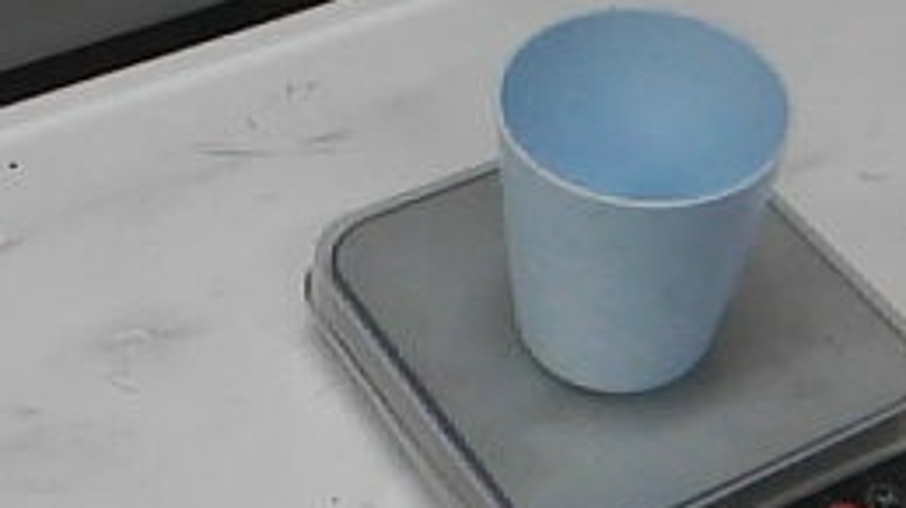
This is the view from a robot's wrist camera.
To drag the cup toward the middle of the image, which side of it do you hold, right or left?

left

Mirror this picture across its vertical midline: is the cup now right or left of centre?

left

